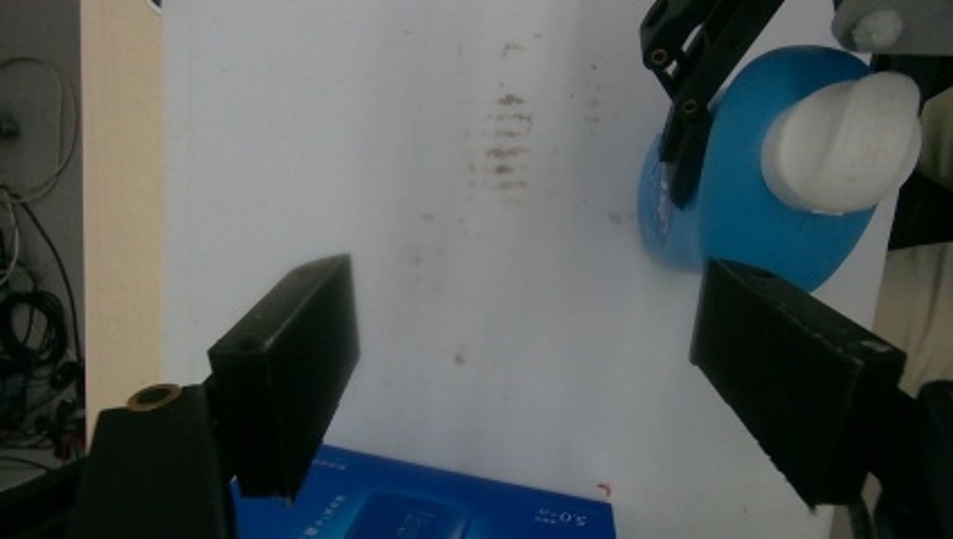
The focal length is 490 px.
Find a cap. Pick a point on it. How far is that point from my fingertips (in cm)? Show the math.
Where the fingertips would meet: pixel (518, 302), depth ≈ 11.4 cm
Cap: pixel (841, 144), depth ≈ 11.8 cm
Ahead = object depth − fingertip depth = 11.8 − 11.4 = 0.4 cm
Right of the fingertips ≈ 7.9 cm
Down from the fingertips ≈ -3.8 cm
Distance = √(ahead² + right² + down²) = √(0.4² + 7.9² + (-3.8)²) = 8.8 cm
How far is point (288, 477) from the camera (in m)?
0.072
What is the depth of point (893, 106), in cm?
11.3
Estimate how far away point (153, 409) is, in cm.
6.3
